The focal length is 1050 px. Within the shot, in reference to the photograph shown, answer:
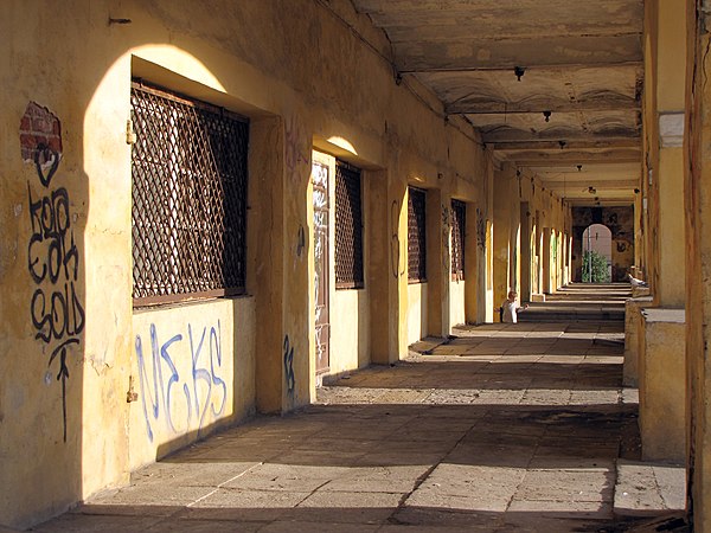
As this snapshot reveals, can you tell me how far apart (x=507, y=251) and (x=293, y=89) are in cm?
1561

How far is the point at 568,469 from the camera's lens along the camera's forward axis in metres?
6.78

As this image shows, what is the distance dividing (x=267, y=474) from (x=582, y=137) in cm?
1601

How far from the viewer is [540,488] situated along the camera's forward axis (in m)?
6.22

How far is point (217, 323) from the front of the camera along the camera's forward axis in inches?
321

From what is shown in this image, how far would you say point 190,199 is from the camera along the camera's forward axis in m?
7.83

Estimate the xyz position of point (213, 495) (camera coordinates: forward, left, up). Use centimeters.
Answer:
(604, 81, -131)

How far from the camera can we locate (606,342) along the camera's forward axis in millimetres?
16906

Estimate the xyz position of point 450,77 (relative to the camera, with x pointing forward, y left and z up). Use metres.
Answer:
(15.36, -1.39, 2.75)

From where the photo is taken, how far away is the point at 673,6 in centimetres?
758

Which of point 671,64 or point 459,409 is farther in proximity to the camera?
point 459,409

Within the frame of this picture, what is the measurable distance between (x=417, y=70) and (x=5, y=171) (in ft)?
29.4

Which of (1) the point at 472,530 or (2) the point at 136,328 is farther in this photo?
(2) the point at 136,328

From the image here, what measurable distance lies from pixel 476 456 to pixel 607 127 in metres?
14.7

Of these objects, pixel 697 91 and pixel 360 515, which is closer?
pixel 697 91

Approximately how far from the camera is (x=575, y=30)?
12531 mm

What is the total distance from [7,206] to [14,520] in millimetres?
1516

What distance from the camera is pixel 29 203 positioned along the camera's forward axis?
5277 millimetres

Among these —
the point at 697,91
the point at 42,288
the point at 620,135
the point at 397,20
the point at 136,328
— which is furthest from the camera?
the point at 620,135

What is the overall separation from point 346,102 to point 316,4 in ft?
4.36

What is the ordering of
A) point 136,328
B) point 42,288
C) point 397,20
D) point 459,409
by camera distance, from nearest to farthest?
1. point 42,288
2. point 136,328
3. point 459,409
4. point 397,20

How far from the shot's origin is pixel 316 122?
396 inches

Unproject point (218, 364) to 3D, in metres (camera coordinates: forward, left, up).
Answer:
(8.18, 1.06, -0.76)
